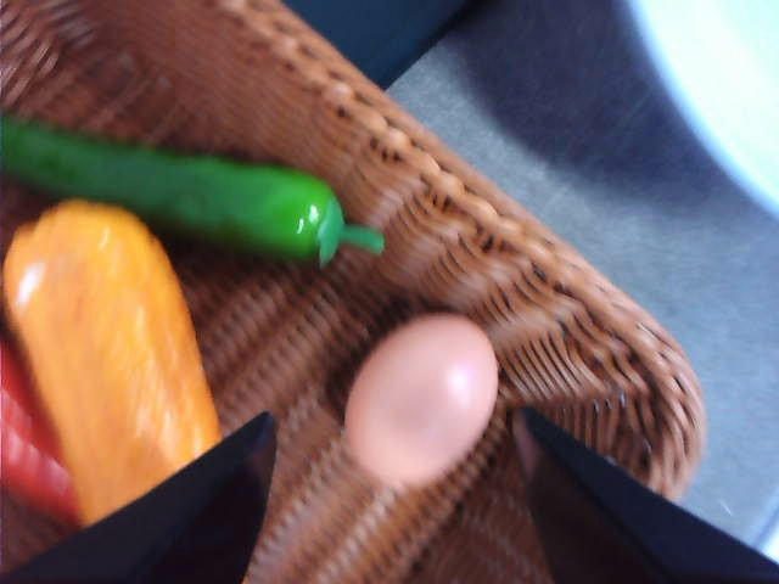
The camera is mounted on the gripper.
[request] Which image direction, right or left, takes a centred tool away from the green pepper @ (265, 209)?
a: left
b: right
[reply] b
[request] Is it accurate to tell a viewer of this photo that the green pepper @ (265, 209) sits on the left side of the pinkish egg @ (422, 394)?
a: yes
b: no
[reply] a
[request] Plotting raw top-origin pixel (x, y) centers on a standard y-up chart, which point sits nearer the chart's bottom, the green pepper @ (265, 209) or the pinkish egg @ (422, 394)?
a: the pinkish egg
b: the green pepper
[reply] b
